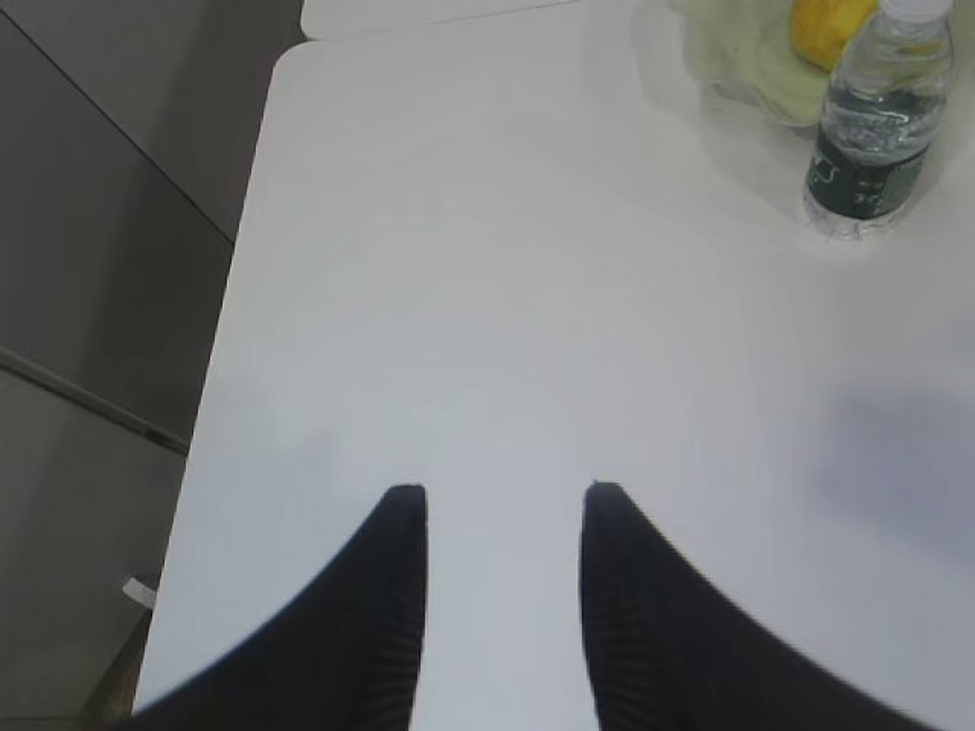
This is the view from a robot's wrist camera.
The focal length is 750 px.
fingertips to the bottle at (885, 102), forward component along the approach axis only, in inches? about 11.8 in
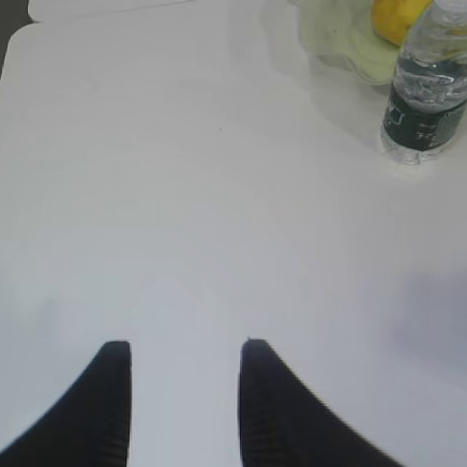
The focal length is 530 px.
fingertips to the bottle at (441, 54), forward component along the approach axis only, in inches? about 11.8 in
